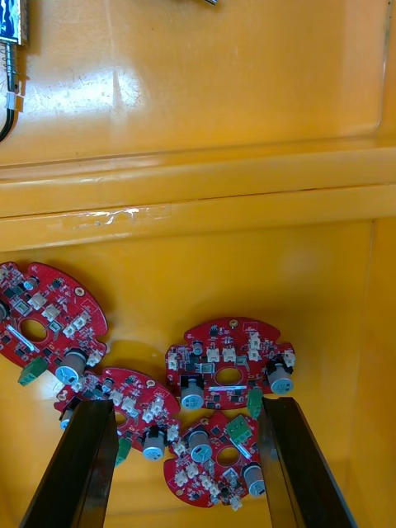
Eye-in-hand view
How wide does the hand have to open to take the small green connector at [36, 367]?
-> 1.1 cm
How much is the distance from the round red circuit board at [66, 312] to the small green connector at [36, 367]?
A: 5.0 cm
B: 10.6 cm
-> A
